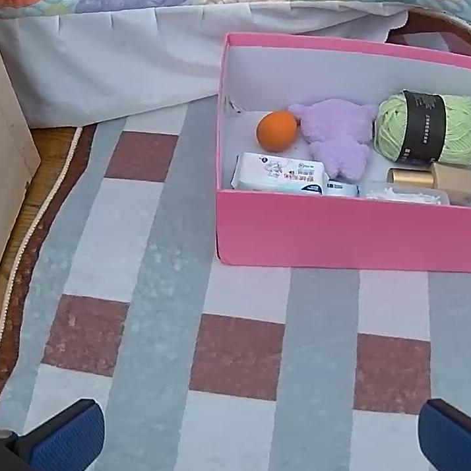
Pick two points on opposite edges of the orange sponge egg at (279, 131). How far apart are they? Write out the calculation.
True size ≈ 4.2 cm
Endpoints: (256, 131), (297, 131)
Apparent size = 297 − 256 = 41 px
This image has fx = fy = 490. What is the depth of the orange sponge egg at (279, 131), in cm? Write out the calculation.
Distance from the camera = focal length × true size ÷ apparent size = 490 × 4.2 ÷ 41 = 50.2 cm
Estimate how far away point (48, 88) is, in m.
0.464
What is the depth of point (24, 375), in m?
0.383
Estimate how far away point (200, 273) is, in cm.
43.6
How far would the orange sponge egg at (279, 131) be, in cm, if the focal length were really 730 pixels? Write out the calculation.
Distance from the camera = focal length × true size ÷ apparent size = 730 × 4.2 ÷ 41 = 74.8 cm
